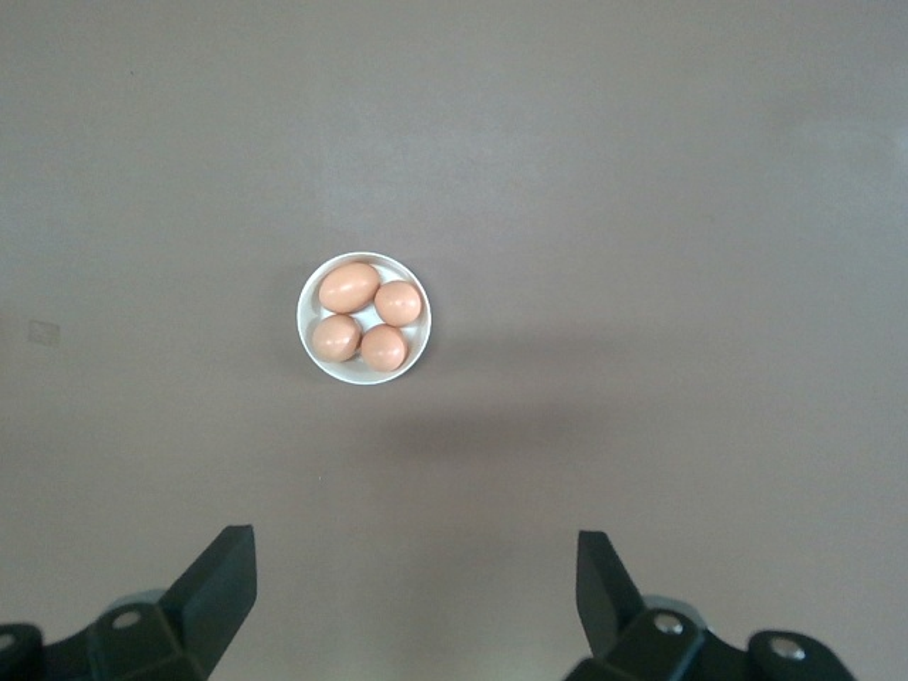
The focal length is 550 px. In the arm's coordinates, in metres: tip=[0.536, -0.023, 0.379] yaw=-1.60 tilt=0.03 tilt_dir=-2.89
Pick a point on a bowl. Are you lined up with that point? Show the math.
Bowl: at (355, 372)
Going straight down, the gripper lands at: (439, 346)
Offset right in the picture ≈ -0.078 m
Offset up in the picture ≈ -0.017 m
Picture right, in the arm's axes = (cos(yaw), sin(yaw)) = (cos(-1.60), sin(-1.60)) = (-0.029, -1.000)
Picture up, in the arm's axes = (-sin(yaw), cos(yaw)) = (1.000, -0.029)
Move = offset right × picture right + offset up × picture up = -0.078 × (-0.029, -1.000) + (-0.017) × (1.000, -0.029) = (-0.015, 0.078) m
Target = tip + move = (0.536, -0.023) + (-0.015, 0.078) = (0.521, 0.055) m
Distance to move = √((-0.015)² + 0.078²) = 0.079 m
Lined up (within 0.02 m)? 0.079 ≥ 0.02, so no
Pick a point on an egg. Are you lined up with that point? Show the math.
Egg: at (348, 290)
Going straight down, the gripper lands at: (439, 346)
Offset right in the picture ≈ -0.080 m
Offset up in the picture ≈ 0.059 m
Picture right, in the arm's axes = (cos(yaw), sin(yaw)) = (cos(-1.60), sin(-1.60)) = (-0.029, -1.000)
Picture up, in the arm's axes = (-sin(yaw), cos(yaw)) = (1.000, -0.029)
Move = offset right × picture right + offset up × picture up = -0.080 × (-0.029, -1.000) + 0.059 × (1.000, -0.029) = (0.061, 0.078) m
Target = tip + move = (0.536, -0.023) + (0.061, 0.078) = (0.597, 0.055) m
Distance to move = √(0.061² + 0.078²) = 0.099 m
Lined up (within 0.02 m)? 0.099 ≥ 0.02, so no
